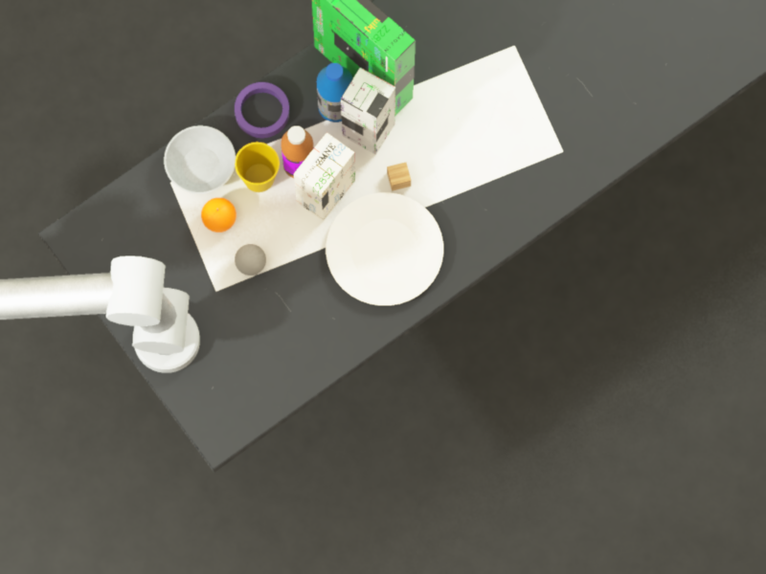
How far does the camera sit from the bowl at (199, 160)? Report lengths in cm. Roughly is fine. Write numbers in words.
five hundred three centimetres

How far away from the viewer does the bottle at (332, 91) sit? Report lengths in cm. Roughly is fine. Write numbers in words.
four hundred ninety-one centimetres

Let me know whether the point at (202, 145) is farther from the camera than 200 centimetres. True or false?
true

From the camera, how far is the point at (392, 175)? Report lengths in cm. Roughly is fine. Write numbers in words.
four hundred ninety-nine centimetres

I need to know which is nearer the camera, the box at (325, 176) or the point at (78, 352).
the box at (325, 176)

